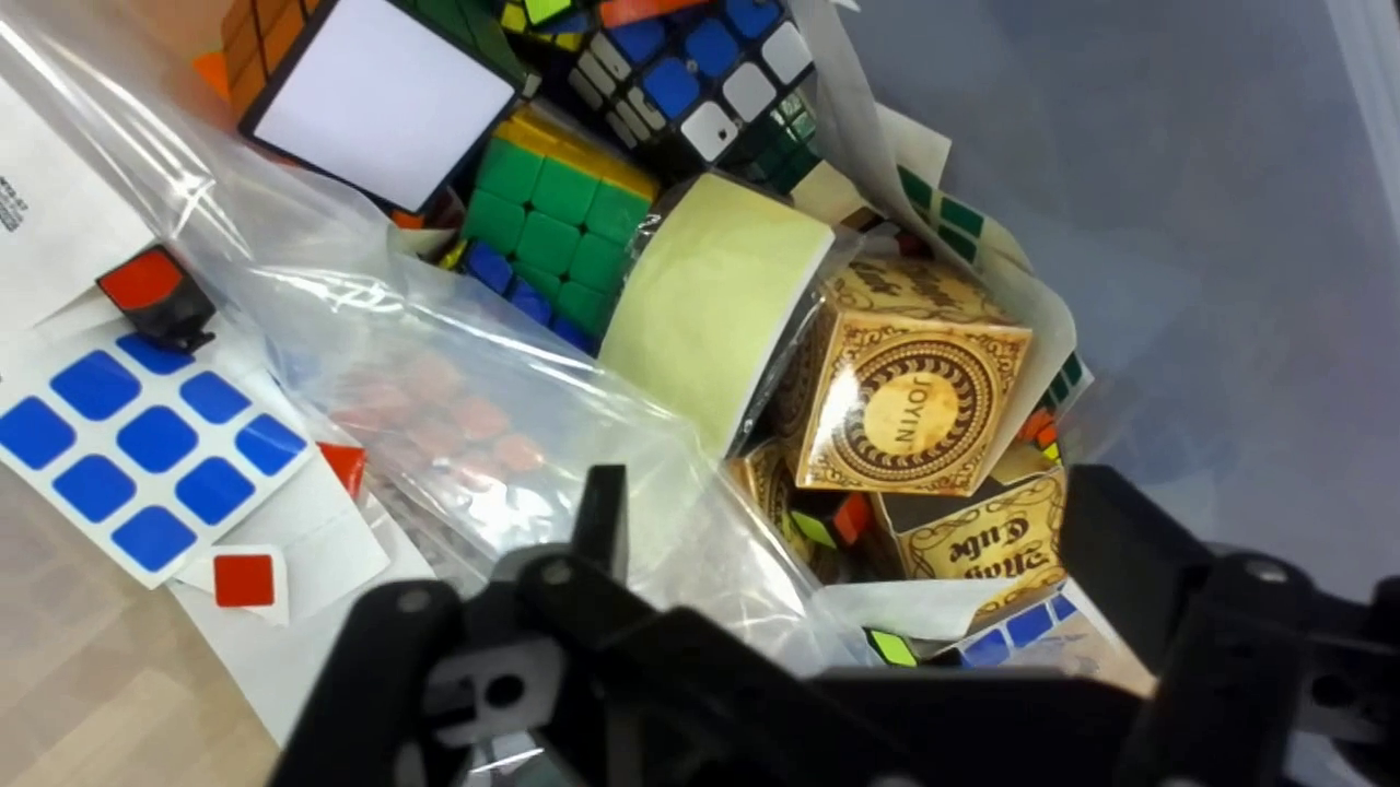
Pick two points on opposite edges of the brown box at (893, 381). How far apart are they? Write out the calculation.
Real size ≈ 6.2 cm
Edge pixels: (800, 349), (999, 419)
Size in pixels = √((999 − 800)² + (419 − 349)²) = 211 px
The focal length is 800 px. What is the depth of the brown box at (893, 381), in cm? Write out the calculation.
Depth = focal length × real size / size in pixels = 800 × 6.2 / 211 = 23.5 cm
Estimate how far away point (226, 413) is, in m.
0.223
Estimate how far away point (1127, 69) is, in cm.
20.2
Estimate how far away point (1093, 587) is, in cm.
15.0
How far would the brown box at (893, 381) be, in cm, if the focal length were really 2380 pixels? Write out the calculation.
Depth = focal length × real size / size in pixels = 2380 × 6.2 / 211 = 69.9 cm
